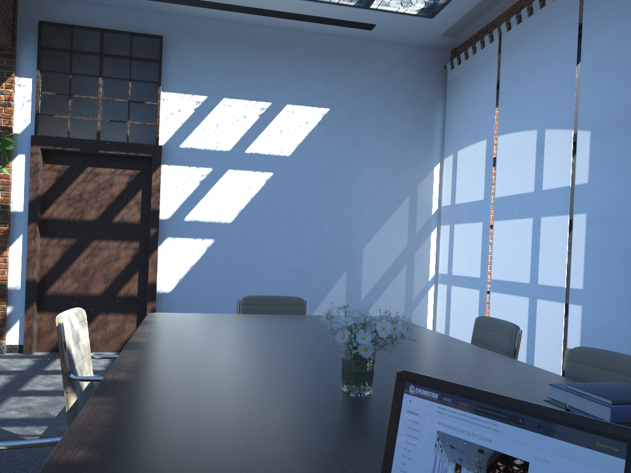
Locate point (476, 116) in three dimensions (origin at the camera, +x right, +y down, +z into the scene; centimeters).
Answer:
(185, -164, 630)

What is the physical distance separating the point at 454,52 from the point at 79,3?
15.0ft

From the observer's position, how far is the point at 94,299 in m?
6.35

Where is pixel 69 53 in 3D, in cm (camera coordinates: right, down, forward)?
(-276, -230, 613)

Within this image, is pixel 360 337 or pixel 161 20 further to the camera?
pixel 161 20

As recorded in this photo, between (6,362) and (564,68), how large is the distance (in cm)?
610

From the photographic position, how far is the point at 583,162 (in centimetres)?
451

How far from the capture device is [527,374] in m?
2.28

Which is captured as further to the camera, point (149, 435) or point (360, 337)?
point (360, 337)

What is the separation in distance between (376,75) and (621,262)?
13.2 ft

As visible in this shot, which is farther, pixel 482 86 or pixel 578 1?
pixel 482 86

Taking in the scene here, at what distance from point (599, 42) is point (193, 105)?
4.28 m

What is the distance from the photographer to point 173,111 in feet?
21.1

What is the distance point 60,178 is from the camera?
6240 millimetres

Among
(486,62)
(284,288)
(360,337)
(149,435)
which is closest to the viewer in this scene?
(149,435)

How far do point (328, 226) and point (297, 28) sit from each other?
245 cm

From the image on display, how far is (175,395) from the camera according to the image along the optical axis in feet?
5.66

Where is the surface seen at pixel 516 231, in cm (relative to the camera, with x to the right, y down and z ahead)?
(200, -27, 541)

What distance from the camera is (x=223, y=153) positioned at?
657 cm

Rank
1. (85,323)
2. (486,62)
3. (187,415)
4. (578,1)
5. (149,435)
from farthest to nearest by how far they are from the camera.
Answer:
(486,62) > (578,1) > (85,323) > (187,415) > (149,435)

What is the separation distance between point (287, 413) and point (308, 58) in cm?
596

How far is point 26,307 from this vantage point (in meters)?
6.06

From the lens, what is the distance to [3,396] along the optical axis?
4.41 m
